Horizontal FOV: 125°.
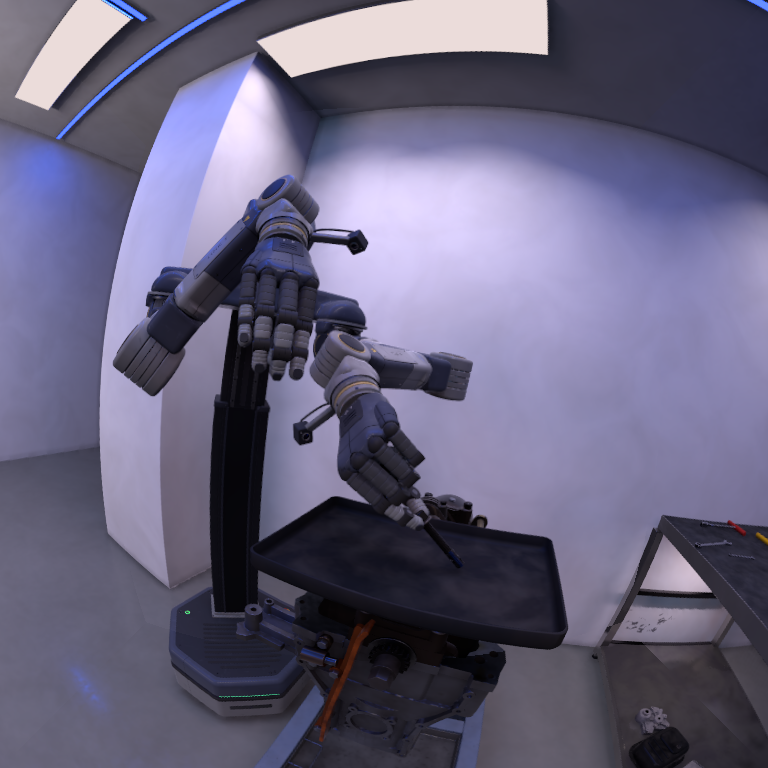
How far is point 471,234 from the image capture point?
141.6 cm

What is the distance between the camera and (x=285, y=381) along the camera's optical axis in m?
1.747

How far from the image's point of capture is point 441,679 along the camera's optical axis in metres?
0.269

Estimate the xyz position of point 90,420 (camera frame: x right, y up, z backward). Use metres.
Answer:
(-2.680, -0.333, -2.427)

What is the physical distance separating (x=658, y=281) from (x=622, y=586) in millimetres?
1385

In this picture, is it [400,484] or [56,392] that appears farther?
[56,392]

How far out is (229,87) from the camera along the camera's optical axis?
110.3cm

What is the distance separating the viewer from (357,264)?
1600 mm

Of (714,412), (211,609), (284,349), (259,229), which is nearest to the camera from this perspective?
(284,349)

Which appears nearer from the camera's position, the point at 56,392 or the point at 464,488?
the point at 464,488

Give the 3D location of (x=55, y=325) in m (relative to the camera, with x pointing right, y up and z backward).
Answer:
(-2.683, 0.478, -1.964)

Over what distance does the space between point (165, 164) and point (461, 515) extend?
1.861 m

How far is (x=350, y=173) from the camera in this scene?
63.22 inches

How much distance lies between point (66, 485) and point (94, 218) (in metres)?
2.172

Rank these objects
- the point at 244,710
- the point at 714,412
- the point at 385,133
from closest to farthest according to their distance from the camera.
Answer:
the point at 244,710 < the point at 714,412 < the point at 385,133

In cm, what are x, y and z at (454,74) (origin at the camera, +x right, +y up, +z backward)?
(32.5, 142.8, -116.2)

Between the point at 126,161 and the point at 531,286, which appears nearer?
the point at 531,286

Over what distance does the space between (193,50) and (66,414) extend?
9.477 ft

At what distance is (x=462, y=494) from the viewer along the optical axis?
145.6 centimetres

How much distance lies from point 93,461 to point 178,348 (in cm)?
290.4

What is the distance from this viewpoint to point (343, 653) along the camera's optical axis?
30.0 centimetres

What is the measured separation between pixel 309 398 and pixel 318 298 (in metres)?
0.914

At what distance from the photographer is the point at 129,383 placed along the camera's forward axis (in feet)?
4.210
